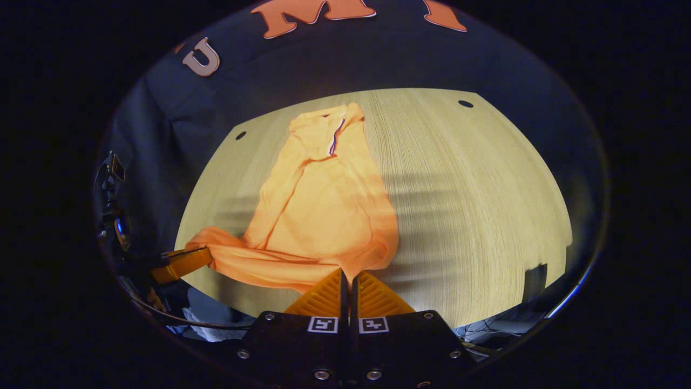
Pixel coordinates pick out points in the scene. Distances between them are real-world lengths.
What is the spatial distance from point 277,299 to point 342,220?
18.0 centimetres

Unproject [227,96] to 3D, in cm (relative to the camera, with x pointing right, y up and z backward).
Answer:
(-52.2, 51.3, -48.8)

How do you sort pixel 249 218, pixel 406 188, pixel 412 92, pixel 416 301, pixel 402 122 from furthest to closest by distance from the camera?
1. pixel 412 92
2. pixel 402 122
3. pixel 249 218
4. pixel 406 188
5. pixel 416 301

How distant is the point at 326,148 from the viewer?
1.127 feet

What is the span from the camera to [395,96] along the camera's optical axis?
0.460m

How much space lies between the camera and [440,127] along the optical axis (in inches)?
13.47

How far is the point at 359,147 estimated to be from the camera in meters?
0.347

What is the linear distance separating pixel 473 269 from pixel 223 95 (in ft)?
3.282

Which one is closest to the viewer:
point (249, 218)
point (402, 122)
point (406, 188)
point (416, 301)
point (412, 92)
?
point (416, 301)

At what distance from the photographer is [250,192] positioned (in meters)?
0.362

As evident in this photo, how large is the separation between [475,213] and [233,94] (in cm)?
91.0

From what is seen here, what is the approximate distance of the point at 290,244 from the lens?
24.7 centimetres

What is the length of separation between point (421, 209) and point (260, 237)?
262 millimetres

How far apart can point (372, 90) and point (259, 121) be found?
0.481m

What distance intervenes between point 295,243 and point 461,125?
486 millimetres

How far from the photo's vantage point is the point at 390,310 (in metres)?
0.080

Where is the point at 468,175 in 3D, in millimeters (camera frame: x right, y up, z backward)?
(220, 48, -252)

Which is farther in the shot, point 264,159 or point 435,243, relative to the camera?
point 264,159

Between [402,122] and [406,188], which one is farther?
[402,122]

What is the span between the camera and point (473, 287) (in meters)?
0.157

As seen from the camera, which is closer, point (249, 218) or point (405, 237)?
point (405, 237)

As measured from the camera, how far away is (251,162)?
1.409 feet

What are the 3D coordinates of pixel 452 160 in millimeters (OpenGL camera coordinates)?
(203, 85, -278)
